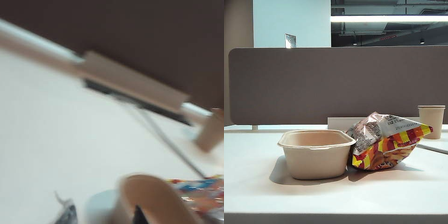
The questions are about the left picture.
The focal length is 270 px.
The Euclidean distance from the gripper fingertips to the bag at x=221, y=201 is 32 centimeters.
